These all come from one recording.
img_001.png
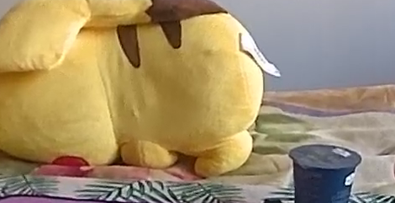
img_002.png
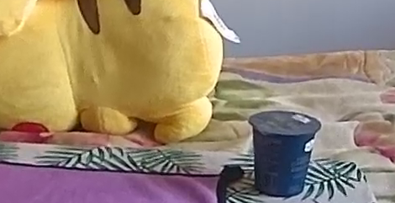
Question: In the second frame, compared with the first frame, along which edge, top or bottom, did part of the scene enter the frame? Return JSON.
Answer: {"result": "bottom"}

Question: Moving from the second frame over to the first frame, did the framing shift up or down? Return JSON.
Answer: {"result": "up"}

